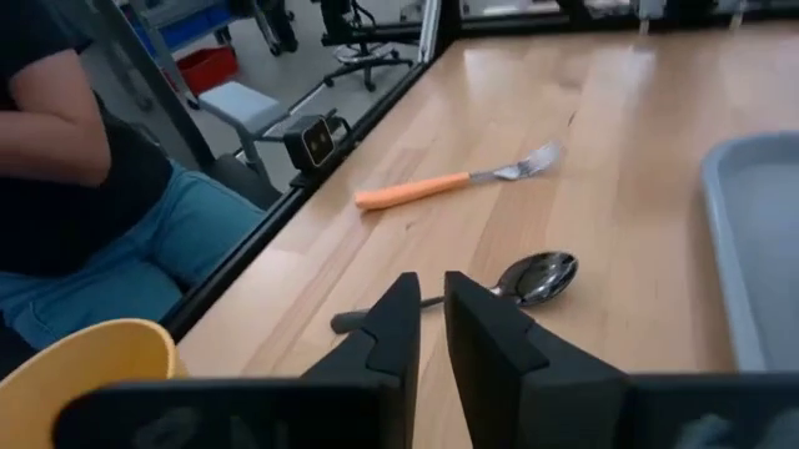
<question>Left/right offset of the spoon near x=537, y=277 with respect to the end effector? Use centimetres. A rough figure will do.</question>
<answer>About 8 cm to the right.</answer>
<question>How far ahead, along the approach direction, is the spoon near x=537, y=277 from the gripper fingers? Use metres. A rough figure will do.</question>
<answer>0.15 m from the fingertips.</answer>
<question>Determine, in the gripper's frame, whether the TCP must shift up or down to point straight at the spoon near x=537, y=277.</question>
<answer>You'd move down.</answer>
